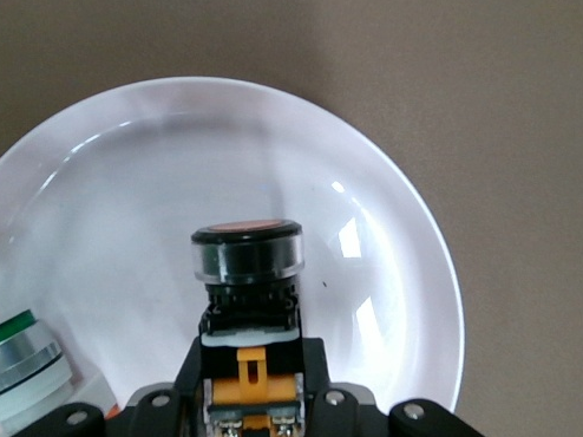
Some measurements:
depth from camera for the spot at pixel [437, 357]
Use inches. It's 6.5 in away.
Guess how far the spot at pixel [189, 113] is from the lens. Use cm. Approximately 15.5 cm.
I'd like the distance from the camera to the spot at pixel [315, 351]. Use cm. Looks like 14.7 cm.
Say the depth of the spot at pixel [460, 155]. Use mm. Its depth is about 172 mm.
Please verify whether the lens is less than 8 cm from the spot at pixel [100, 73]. no
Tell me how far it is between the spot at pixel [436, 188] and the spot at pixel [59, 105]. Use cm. About 14.4 cm apart.
